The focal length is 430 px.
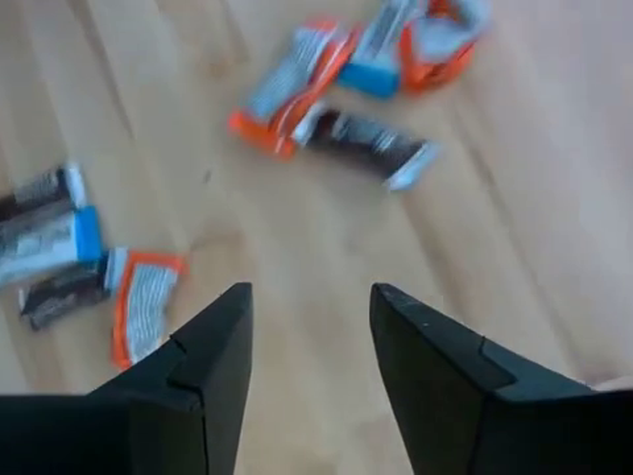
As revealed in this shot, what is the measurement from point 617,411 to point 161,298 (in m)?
0.22

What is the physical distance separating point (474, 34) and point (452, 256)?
11.3 cm

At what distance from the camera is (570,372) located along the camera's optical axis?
0.727ft

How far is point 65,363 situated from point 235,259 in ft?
0.41

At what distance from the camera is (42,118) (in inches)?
10.46

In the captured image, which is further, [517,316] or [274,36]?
[274,36]

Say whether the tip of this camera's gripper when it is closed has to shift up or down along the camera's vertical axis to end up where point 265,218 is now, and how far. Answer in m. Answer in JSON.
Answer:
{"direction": "up", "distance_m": 0.029}

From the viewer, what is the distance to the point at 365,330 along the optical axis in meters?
0.23

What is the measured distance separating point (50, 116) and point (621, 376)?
0.36m

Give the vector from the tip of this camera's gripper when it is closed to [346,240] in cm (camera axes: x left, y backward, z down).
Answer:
(-1.4, -12.9, -1.6)

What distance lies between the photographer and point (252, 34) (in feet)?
0.84

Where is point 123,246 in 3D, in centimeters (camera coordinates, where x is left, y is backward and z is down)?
(11.8, -25.1, 0.5)

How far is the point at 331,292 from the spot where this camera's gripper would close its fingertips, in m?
0.13

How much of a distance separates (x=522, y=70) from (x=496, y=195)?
0.230ft

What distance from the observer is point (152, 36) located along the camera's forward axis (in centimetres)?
26.3

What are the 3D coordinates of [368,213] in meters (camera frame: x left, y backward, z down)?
(-0.028, -0.239, -0.014)

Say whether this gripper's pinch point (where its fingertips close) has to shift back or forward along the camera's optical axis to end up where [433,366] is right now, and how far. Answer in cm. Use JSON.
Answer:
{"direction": "back", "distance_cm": 3.6}

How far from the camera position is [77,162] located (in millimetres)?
260

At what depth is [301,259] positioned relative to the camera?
0.788 ft

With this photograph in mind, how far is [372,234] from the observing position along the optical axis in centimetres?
23.8

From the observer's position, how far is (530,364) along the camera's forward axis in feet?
0.22

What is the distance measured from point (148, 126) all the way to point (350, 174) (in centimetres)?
12.8

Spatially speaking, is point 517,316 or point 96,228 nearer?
point 517,316

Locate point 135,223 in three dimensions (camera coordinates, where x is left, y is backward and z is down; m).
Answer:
(0.110, -0.252, -0.008)

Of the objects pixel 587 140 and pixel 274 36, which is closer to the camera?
pixel 587 140
